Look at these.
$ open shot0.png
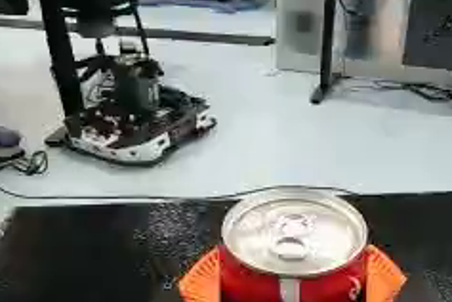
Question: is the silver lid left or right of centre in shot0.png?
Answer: Right.

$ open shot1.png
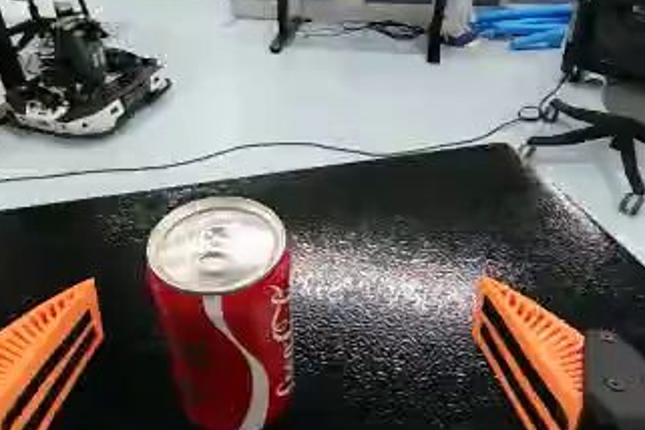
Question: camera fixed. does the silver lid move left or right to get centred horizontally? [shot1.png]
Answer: Right.

